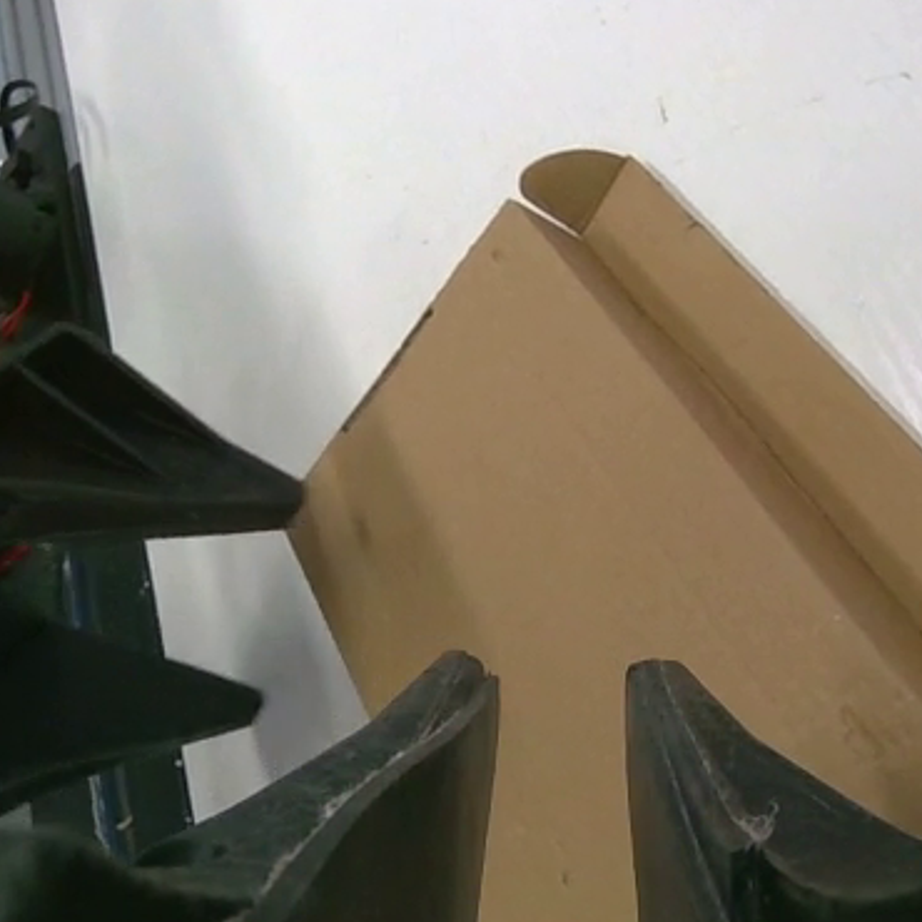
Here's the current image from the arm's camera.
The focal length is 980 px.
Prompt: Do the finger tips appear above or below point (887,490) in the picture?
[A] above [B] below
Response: [B]

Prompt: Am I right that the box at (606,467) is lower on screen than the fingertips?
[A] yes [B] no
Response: [B]

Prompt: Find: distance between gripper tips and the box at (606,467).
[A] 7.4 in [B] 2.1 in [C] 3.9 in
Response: [C]

